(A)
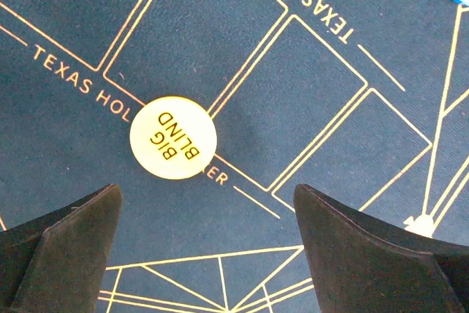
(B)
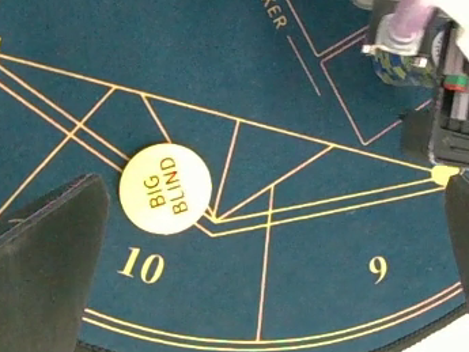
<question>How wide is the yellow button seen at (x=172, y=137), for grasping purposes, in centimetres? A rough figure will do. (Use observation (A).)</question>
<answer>From the image, the width of the yellow button seen at (x=172, y=137) is estimated at 5 cm.</answer>
